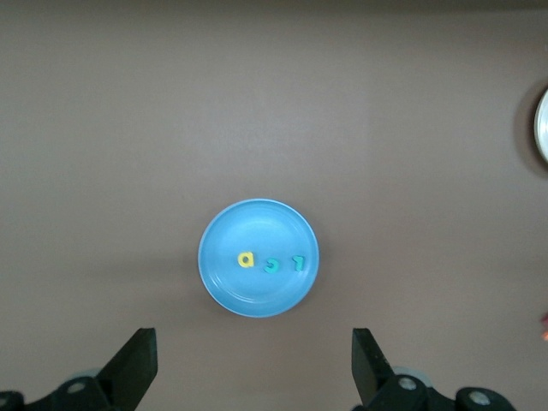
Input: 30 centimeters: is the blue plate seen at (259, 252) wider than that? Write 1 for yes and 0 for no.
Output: 0
